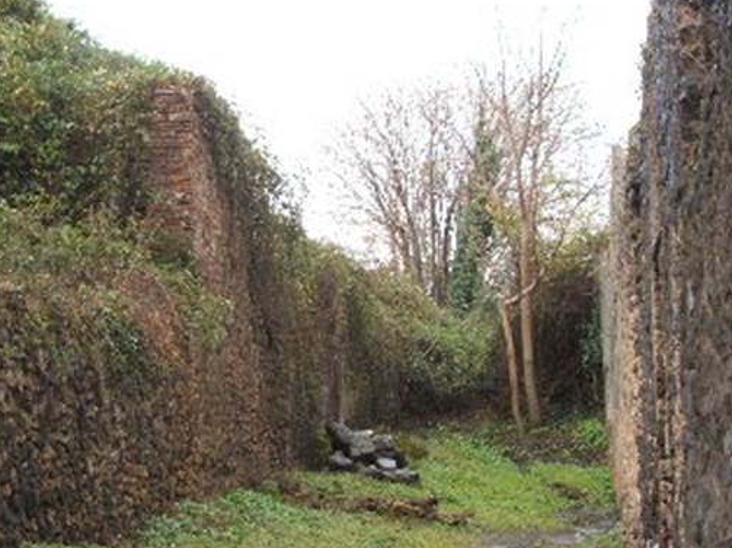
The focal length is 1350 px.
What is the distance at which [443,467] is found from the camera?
2272 cm

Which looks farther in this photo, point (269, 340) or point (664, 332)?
point (269, 340)

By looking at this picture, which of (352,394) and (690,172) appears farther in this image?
(352,394)

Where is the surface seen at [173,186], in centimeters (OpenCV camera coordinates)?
(-241, -110, 1690)

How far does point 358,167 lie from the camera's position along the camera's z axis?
131ft

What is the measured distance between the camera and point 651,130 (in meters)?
8.37

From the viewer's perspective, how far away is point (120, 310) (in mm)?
13825

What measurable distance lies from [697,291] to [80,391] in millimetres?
8135

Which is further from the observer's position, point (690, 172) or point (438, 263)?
point (438, 263)

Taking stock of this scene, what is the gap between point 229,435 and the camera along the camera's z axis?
1721cm

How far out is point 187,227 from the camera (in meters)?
16.8

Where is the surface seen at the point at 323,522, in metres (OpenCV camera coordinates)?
(-0.48, 2.87, 15.43)

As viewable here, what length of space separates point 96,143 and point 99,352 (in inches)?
186

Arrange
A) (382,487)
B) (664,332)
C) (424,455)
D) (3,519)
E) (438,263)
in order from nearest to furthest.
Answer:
(664,332)
(3,519)
(382,487)
(424,455)
(438,263)

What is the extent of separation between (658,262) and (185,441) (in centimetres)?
858

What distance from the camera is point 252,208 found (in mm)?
19309

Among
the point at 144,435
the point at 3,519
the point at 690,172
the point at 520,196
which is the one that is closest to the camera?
the point at 690,172

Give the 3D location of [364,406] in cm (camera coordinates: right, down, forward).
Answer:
(-3, 259, 2640)

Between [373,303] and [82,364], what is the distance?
15055 mm

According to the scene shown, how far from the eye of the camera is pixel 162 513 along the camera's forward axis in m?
14.2

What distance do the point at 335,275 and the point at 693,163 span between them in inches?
758

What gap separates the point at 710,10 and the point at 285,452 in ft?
52.9

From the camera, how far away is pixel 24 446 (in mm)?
10922
